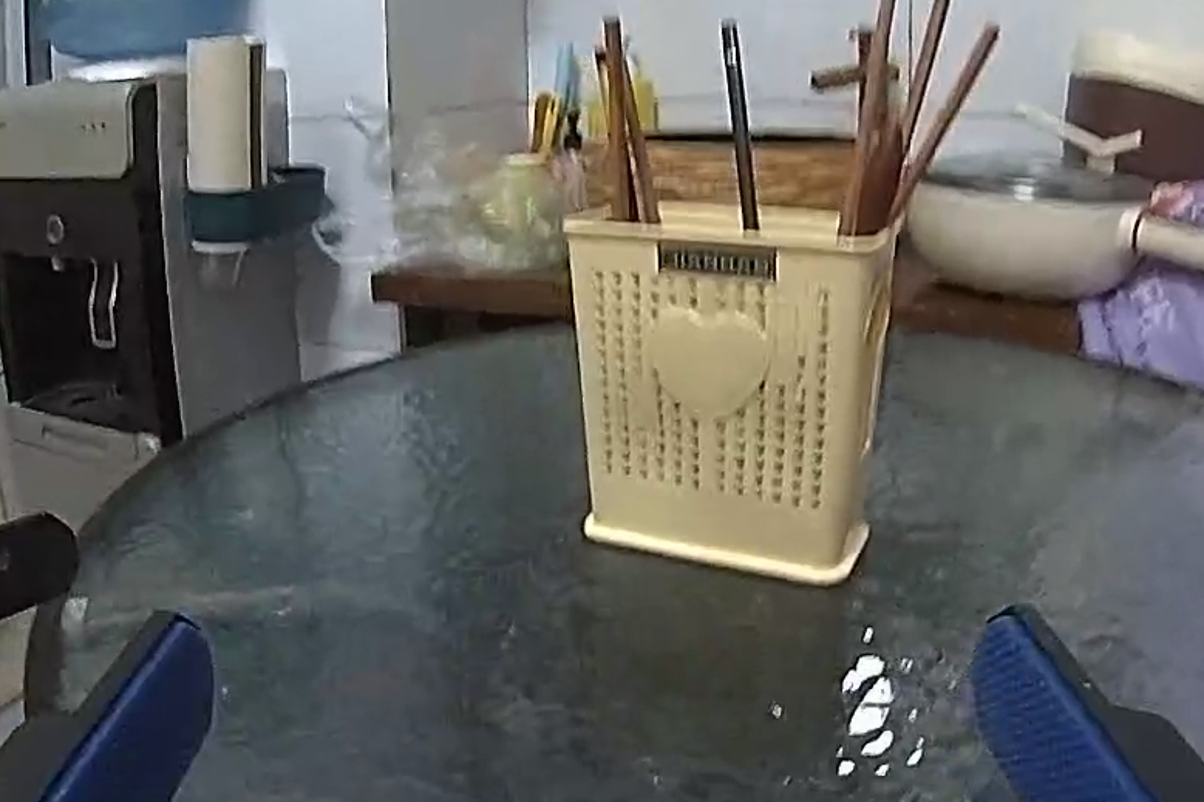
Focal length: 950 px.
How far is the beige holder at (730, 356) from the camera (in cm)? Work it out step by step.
True size ≈ 13.5 cm
Edge pixels: (582, 379), (877, 402)
Apparent size = √((877 − 582)² + (402 − 379)²) = 296 px
Depth = focal length × true size ÷ apparent size = 950 × 13.5 ÷ 296 = 43.3 cm
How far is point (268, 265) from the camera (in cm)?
116.9
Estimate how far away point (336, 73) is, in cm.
113.8
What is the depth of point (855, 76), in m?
1.19
